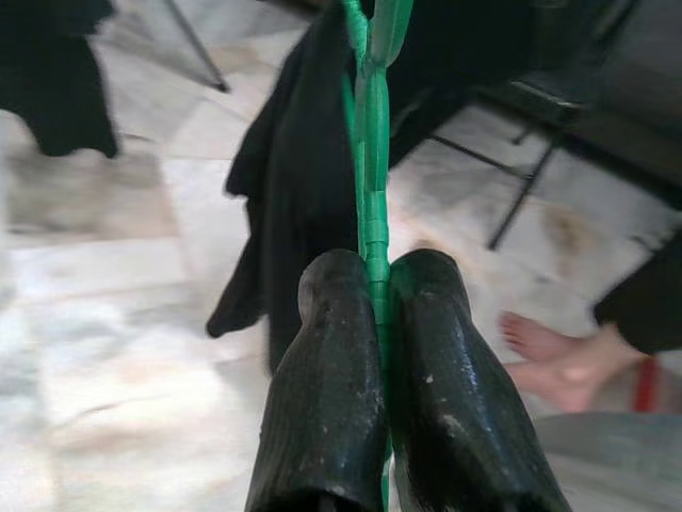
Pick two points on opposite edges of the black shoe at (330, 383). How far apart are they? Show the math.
Physical size ≈ 1.7 cm
Edges: (272, 379), (382, 388)
Size in the image = √((382 - 272)² + (388 - 379)²) = 110 px
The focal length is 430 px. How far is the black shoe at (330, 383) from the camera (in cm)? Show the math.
Distance = focal length × physical size / size in the image = 430 × 1.7 / 110 = 6.6 cm
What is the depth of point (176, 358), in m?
0.769
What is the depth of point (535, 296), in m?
1.004
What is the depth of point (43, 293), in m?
0.780
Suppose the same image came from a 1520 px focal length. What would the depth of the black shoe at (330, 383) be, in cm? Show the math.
Distance = focal length × physical size / size in the image = 1520 × 1.7 / 110 = 23.5 cm
